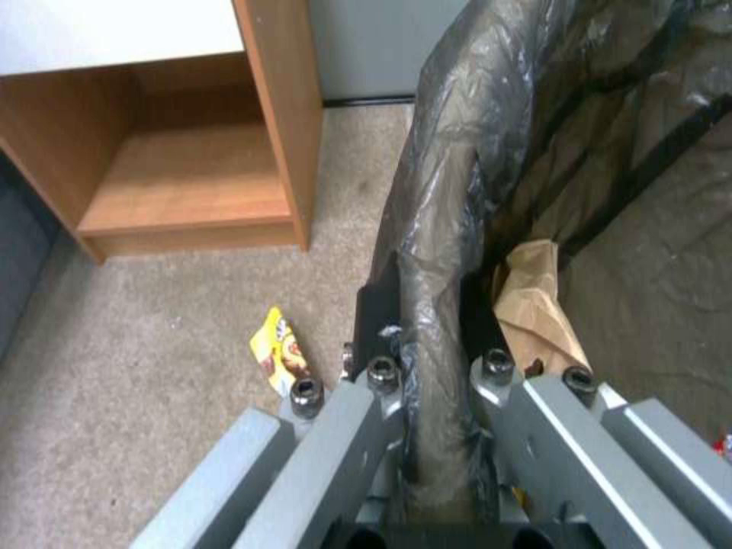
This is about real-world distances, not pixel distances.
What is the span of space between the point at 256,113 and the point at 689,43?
0.697 m

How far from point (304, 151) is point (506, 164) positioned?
0.575 metres

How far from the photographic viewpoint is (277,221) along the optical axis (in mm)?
608

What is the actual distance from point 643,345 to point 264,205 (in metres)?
0.527

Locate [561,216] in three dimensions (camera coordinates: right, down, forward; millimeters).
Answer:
(128, -31, 244)

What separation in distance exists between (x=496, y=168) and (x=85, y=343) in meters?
0.696

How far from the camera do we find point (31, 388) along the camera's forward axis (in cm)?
56.5

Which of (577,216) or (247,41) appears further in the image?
(247,41)

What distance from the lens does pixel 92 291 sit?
0.646m

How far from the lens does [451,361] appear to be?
0.313 ft

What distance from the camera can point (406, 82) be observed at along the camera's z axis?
799 mm

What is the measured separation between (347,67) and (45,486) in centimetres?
72.9

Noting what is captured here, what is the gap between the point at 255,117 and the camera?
2.395ft

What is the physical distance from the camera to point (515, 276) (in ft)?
0.816

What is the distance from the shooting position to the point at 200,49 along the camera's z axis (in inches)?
16.92

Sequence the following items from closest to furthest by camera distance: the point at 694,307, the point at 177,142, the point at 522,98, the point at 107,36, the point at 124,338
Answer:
1. the point at 522,98
2. the point at 694,307
3. the point at 107,36
4. the point at 124,338
5. the point at 177,142

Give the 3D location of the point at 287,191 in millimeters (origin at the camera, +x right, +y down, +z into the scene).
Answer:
(-120, -101, 572)

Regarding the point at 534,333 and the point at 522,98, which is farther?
the point at 534,333

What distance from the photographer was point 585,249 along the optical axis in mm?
253

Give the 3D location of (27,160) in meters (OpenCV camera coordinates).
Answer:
(-0.496, -0.131, 0.541)

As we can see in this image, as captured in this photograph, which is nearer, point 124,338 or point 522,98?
point 522,98

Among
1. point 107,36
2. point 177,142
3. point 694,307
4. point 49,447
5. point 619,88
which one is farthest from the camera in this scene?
point 177,142

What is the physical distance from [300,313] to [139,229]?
0.294m
